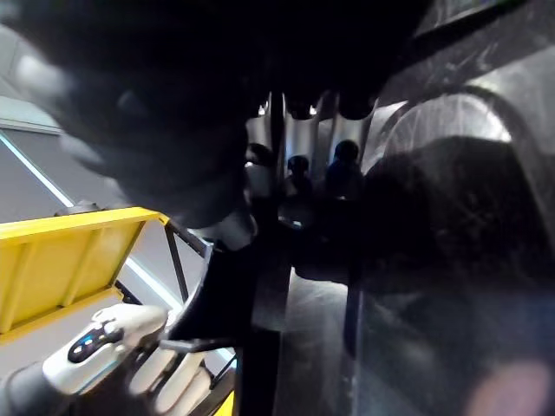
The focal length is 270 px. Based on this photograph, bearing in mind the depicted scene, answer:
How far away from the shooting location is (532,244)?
8.1 centimetres

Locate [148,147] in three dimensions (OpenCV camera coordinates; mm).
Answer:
(-26, -17, 62)

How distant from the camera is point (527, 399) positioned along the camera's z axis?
76 mm

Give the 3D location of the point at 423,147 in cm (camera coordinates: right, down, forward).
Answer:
(7.7, -3.5, 13.2)

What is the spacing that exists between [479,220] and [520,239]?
17mm

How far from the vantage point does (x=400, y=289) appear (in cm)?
10.2

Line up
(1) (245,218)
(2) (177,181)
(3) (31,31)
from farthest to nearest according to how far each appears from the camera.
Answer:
(1) (245,218) > (2) (177,181) > (3) (31,31)

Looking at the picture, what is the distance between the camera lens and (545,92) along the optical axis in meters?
0.084

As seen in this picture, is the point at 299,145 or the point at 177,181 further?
the point at 299,145

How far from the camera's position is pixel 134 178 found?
6.8cm

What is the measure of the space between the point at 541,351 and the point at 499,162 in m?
0.069

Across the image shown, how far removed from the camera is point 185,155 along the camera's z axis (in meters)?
0.065

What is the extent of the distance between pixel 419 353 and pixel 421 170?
0.259ft

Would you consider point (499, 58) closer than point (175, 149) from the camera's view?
No

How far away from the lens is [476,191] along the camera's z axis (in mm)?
107

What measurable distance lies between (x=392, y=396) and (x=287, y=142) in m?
0.111

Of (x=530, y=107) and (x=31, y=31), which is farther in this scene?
(x=530, y=107)

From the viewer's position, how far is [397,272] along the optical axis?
10.4 centimetres

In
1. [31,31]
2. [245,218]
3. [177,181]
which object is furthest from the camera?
[245,218]

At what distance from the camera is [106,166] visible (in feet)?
0.212

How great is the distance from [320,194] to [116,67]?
8.4 cm

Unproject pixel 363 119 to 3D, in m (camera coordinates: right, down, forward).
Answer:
(0.035, -0.036, 0.097)

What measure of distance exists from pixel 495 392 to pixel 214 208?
101 millimetres
